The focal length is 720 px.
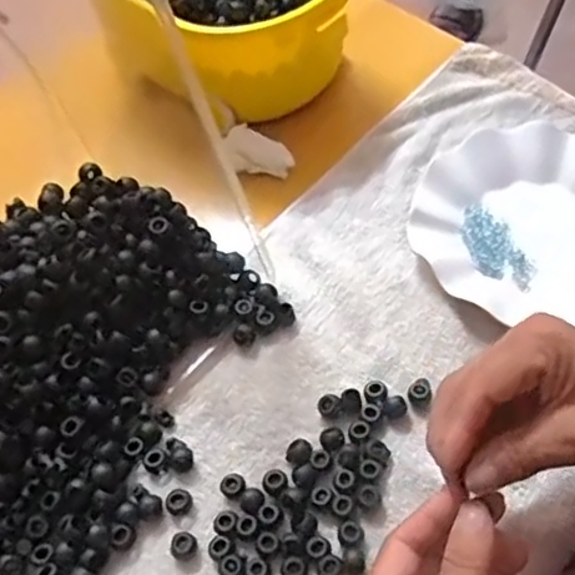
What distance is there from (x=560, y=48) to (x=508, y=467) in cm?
138.3

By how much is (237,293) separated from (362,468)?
151 millimetres

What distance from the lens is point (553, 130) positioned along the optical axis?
22.19 inches

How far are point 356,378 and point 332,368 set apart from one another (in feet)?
0.06

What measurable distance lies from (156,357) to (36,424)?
82mm

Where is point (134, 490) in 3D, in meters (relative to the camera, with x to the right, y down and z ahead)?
(-0.092, 0.123, 0.438)

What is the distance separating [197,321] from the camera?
489 millimetres

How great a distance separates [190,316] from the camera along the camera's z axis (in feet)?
1.60

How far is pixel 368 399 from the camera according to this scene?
1.491 feet

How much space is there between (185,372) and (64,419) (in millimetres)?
82

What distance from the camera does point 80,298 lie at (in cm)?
46.4

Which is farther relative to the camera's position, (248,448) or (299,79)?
(299,79)

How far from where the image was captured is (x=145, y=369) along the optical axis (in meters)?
0.47

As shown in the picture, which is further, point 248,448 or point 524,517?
point 248,448

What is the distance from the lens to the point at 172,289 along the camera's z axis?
484 mm

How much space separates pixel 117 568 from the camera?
41.5cm

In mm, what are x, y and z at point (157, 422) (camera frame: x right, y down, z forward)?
(-82, 86, 465)

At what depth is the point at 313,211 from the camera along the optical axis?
56.2 centimetres

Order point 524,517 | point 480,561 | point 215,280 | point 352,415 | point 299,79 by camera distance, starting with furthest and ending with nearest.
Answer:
point 299,79 → point 215,280 → point 352,415 → point 524,517 → point 480,561

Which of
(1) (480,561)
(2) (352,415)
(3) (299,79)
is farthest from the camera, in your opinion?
(3) (299,79)

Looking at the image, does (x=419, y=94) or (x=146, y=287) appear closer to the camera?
(x=146, y=287)

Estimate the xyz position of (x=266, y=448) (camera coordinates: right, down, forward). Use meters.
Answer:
(-0.013, 0.102, 0.452)

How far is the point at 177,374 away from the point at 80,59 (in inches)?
13.51
